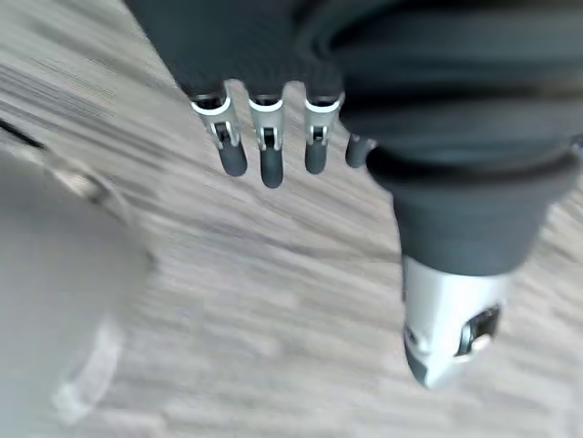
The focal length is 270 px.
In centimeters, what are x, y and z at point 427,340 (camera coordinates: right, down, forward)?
(4.3, 3.8, 9.2)

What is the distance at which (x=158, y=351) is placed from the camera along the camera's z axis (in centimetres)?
50.9

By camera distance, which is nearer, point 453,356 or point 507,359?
point 453,356

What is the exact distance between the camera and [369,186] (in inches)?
27.33

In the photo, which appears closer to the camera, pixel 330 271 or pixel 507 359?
pixel 330 271

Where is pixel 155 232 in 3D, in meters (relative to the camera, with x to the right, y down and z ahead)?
(-0.260, 0.009, 0.500)

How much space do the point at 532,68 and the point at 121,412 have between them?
0.66 m

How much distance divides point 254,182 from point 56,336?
1.419ft

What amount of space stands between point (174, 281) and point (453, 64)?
0.56 metres

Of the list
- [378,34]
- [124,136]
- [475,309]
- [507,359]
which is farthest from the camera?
[507,359]

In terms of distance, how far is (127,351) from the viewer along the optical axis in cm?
48.9

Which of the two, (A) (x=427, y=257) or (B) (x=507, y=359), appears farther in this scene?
(B) (x=507, y=359)

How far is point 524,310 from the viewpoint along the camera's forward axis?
923 millimetres

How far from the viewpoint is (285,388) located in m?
0.60

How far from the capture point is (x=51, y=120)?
0.42 meters

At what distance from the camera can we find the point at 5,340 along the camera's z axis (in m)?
0.16

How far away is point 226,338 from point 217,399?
116 mm

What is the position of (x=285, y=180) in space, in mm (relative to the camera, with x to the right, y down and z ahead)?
(-30, -104, 610)

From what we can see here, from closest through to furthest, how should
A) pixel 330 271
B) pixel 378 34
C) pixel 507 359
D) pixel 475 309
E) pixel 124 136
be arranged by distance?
1. pixel 378 34
2. pixel 475 309
3. pixel 124 136
4. pixel 330 271
5. pixel 507 359

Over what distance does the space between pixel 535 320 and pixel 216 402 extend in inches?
41.33

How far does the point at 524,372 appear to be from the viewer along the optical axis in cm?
91.8

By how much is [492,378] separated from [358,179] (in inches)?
29.93

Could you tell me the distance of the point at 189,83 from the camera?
0.08 meters
